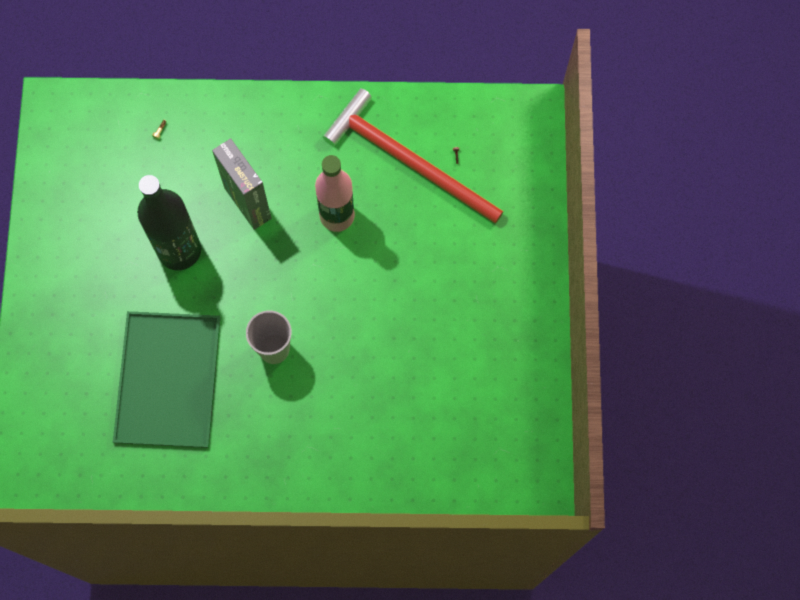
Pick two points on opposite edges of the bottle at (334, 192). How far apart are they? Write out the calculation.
True size ≈ 5.8 cm
Edges: (316, 195), (352, 190)
Apparent size = √((352 - 316)² + (195 - 190)²) = 36 px
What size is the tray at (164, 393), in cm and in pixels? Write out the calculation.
True size ≈ 22.2 cm
Edges: (160, 445), (172, 313)
Apparent size = √((172 - 160)² + (445 - 313)²) = 133 px
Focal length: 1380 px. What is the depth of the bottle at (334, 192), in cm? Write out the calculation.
Distance from the camera = focal length · true size / apparent size = 1380 · 5.8 / 36 = 222.3 cm
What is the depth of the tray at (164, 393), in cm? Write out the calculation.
Distance from the camera = focal length · true size / apparent size = 1380 · 22.2 / 133 = 230.3 cm
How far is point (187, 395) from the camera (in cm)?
226.9
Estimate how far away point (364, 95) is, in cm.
239.8
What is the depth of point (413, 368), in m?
2.287
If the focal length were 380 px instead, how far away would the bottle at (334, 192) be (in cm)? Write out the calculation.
Distance from the camera = focal length · true size / apparent size = 380 · 5.8 / 36 = 61.2 cm
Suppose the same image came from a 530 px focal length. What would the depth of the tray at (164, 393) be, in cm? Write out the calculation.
Distance from the camera = focal length · true size / apparent size = 530 · 22.2 / 133 = 88.5 cm
